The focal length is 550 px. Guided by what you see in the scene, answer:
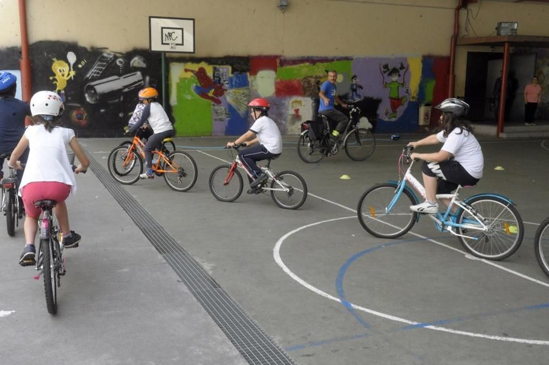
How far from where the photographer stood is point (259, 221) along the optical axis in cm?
703

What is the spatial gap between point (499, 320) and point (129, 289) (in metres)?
3.02

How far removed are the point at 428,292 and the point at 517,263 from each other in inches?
53.9

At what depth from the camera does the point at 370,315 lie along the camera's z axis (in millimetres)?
4254

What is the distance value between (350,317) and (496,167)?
8.62 m

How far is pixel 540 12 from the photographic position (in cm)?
2008

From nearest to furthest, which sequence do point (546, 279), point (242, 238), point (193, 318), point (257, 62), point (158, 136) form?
point (193, 318), point (546, 279), point (242, 238), point (158, 136), point (257, 62)

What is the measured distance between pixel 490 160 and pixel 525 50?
1007 cm

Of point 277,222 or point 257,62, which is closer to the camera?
point 277,222

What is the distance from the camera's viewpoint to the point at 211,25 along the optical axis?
625 inches

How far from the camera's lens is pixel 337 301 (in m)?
4.50

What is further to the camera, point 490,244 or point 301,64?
point 301,64

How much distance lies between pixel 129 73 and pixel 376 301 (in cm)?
1254

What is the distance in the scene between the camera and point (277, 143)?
25.1 ft

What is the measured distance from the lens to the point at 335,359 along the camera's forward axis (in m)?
3.57

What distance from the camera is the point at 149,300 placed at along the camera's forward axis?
446 cm

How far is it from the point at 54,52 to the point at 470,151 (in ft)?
40.2

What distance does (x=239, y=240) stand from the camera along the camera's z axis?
20.3 ft

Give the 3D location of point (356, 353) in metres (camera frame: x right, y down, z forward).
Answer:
(0.55, 1.14, 3.66)

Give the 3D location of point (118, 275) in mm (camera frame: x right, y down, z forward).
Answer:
(-1439, 857, 5018)

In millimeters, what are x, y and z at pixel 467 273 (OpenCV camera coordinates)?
(1841, 870, 5227)

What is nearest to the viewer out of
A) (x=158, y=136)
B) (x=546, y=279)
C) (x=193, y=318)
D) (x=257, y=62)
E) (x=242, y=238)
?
(x=193, y=318)
